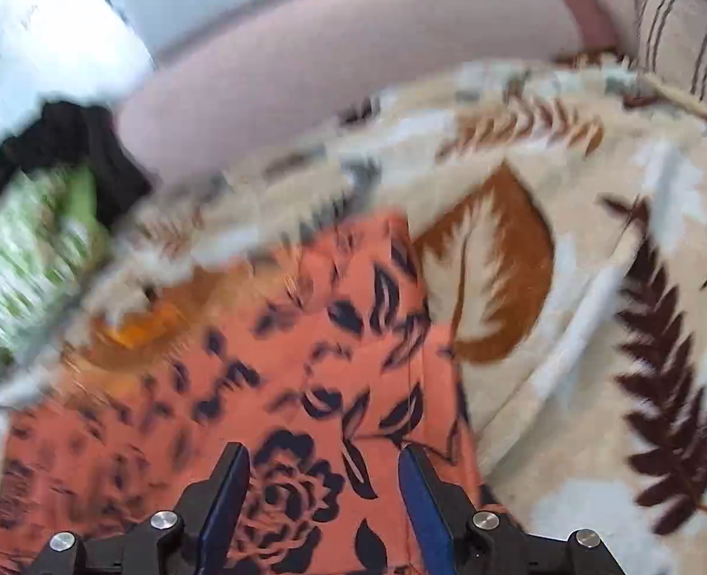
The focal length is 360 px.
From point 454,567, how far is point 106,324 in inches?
14.30

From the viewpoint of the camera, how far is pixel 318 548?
0.115 metres

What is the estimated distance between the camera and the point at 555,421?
13.9 centimetres

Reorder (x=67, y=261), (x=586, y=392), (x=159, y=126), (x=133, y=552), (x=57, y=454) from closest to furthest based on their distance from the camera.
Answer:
(x=133, y=552)
(x=586, y=392)
(x=57, y=454)
(x=67, y=261)
(x=159, y=126)

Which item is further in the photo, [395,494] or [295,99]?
[295,99]

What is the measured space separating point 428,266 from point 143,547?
0.683 ft

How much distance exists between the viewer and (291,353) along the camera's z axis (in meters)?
0.190

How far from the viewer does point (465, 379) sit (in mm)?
172

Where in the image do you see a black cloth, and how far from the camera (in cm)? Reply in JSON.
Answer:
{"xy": [77, 134], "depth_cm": 39.5}

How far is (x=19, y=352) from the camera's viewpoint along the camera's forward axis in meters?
0.374

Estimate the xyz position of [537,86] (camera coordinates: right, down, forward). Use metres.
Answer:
(0.213, -0.241, 0.332)

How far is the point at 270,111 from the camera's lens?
38.8cm

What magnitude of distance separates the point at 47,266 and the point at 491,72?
571 millimetres

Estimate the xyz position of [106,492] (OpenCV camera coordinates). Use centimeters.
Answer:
(-16.0, 12.6, 16.5)

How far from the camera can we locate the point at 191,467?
16.3 centimetres

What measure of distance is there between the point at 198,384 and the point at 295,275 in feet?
0.314

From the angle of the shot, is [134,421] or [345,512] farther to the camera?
[134,421]

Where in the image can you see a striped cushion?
(694, 39)

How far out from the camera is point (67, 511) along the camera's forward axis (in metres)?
0.159

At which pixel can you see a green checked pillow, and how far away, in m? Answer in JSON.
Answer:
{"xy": [18, 268], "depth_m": 0.307}

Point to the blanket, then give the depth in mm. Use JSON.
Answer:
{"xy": [606, 292], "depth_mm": 163}
